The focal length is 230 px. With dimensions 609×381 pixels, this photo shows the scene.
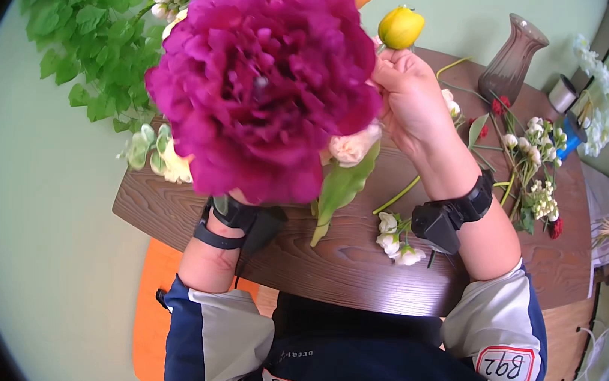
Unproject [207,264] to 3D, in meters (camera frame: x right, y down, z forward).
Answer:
(-0.130, 0.098, 0.277)

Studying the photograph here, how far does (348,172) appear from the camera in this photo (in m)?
0.203

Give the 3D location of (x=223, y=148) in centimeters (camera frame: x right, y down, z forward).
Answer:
(-3.6, -1.8, 9.5)

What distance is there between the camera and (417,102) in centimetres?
15.3

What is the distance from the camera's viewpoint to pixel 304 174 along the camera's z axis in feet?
0.485

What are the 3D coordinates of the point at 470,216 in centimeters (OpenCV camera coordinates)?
(16.1, 2.8, 18.1)

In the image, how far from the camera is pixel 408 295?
0.278 metres

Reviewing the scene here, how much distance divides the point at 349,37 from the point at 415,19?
0.121m

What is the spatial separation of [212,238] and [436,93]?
29.2cm

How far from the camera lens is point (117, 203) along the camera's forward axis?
17.11 inches

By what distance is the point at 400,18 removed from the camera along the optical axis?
0.486 feet

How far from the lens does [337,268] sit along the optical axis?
310mm

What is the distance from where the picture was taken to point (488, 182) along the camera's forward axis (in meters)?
0.170

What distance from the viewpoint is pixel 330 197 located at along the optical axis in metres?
0.232
